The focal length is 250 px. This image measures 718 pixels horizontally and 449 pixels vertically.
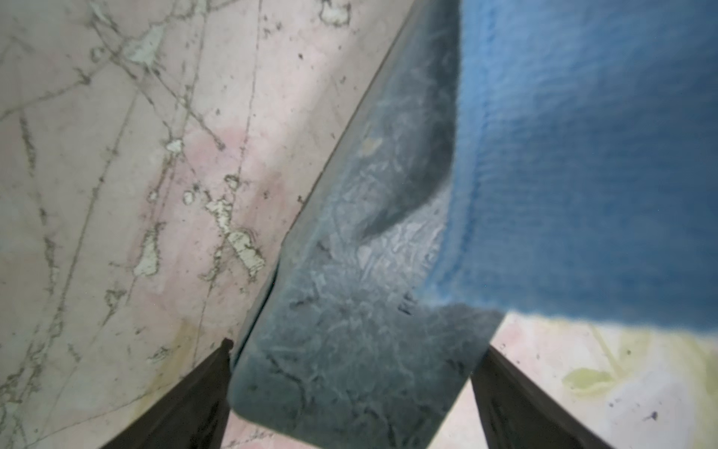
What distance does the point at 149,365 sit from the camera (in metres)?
0.10

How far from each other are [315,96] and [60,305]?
120 millimetres

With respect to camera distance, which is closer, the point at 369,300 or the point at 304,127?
the point at 369,300

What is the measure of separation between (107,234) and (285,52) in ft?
0.29

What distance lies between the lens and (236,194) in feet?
0.31

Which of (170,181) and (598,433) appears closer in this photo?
(170,181)

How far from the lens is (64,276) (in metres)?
0.09

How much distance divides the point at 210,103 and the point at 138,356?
97 mm

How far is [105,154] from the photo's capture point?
0.09 m

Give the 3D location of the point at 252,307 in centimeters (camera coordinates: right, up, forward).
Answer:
(-3.9, -3.2, 9.7)

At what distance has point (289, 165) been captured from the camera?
94 mm

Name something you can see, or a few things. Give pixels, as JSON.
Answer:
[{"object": "slate-grey eyeglass case", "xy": [341, 310]}]

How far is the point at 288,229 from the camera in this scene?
3.83 inches

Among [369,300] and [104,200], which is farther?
[104,200]

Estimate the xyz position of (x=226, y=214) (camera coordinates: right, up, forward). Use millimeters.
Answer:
(-48, 2, 94)

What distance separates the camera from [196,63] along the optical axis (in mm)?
86

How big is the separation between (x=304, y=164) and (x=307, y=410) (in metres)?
0.07

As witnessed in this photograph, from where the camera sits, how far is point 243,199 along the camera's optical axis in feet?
0.31
